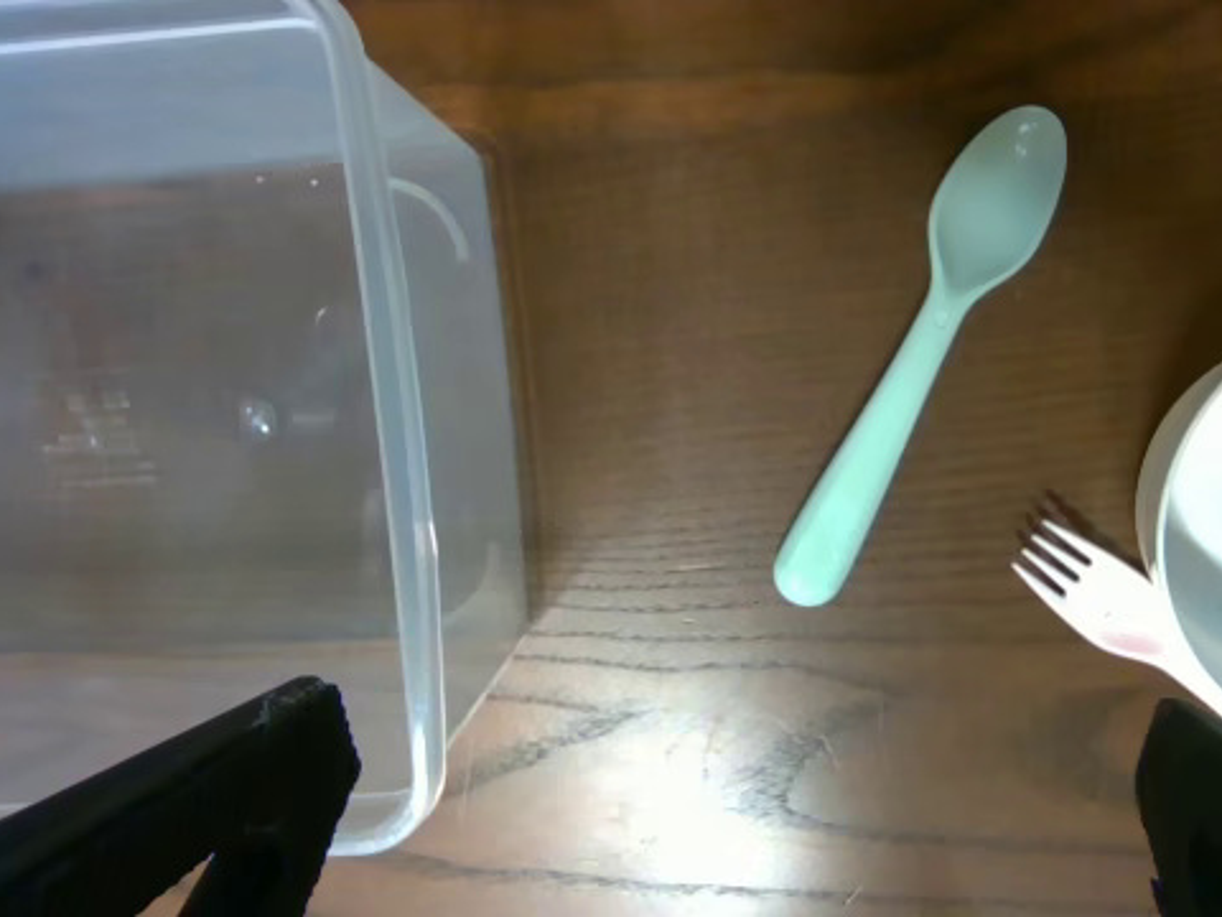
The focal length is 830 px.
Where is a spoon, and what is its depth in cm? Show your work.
Pixel: (1004, 179)
Endpoints: (795, 603), (1043, 107)
Apparent size = sqrt((1043 - 795)**2 + (603 - 107)**2) = 555 px
Actual size ~ 16.3 cm
Depth = focal length * actual size / apparent size = 830 * 16.3 / 555 = 24.4 cm
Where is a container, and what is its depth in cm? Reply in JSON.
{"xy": [222, 482], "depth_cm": 27.8}
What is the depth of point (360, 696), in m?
0.283
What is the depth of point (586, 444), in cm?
26.6
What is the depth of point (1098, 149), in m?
0.241
